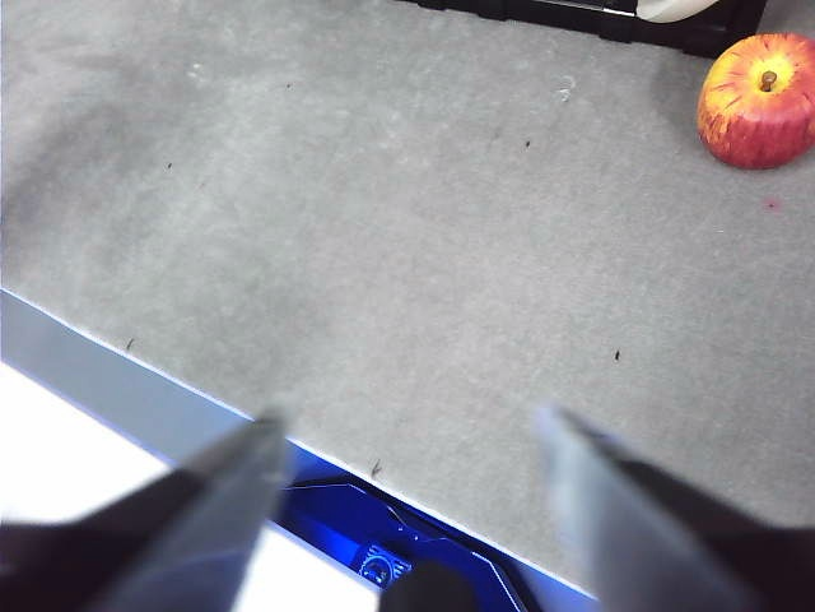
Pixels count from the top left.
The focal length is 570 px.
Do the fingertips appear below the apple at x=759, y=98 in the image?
Yes.

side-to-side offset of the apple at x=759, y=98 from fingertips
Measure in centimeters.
19.8 centimeters to the right.

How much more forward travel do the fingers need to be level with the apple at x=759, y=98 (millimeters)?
Approx. 237 millimeters.

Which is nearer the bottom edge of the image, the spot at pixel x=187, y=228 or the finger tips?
The finger tips.

